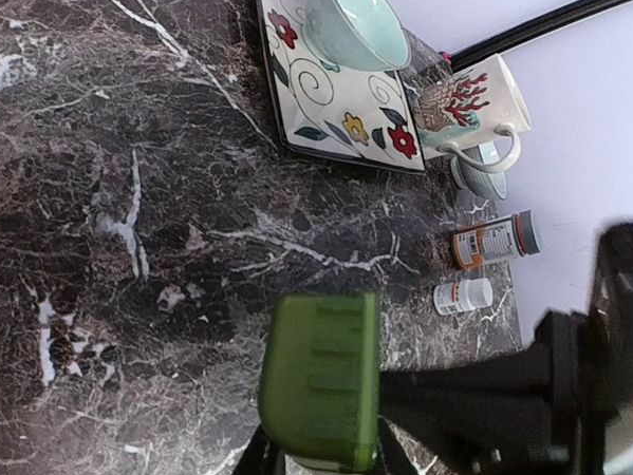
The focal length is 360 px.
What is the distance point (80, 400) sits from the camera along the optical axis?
131 mm

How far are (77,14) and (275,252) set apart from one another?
0.21 meters

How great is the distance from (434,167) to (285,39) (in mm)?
261

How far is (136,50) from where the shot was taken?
189 millimetres

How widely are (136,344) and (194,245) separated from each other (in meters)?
0.06

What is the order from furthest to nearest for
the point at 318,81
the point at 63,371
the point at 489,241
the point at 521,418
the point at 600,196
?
1. the point at 600,196
2. the point at 489,241
3. the point at 318,81
4. the point at 63,371
5. the point at 521,418

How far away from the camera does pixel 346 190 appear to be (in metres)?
0.30

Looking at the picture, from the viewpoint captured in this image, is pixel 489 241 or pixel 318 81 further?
pixel 489 241

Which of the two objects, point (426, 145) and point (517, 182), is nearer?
point (426, 145)

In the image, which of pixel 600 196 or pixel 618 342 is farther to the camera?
pixel 600 196

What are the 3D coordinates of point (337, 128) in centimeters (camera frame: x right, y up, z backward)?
(1.8, 9.2, -29.7)

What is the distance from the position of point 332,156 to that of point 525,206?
1.816 ft

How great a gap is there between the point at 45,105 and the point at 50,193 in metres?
0.05

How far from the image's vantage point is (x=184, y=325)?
0.589 ft

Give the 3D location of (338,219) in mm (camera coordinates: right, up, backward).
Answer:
(18, 15, -288)

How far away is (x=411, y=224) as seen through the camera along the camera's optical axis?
36.9cm

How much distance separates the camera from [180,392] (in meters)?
0.17

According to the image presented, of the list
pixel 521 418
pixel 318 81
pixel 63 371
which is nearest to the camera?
pixel 521 418

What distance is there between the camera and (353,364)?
6.9cm

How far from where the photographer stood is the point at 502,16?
55.9 cm

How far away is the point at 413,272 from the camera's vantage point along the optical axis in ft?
1.15

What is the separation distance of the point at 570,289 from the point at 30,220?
0.78 metres

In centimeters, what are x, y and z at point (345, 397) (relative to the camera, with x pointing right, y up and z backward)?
(0.5, -3.0, -6.5)
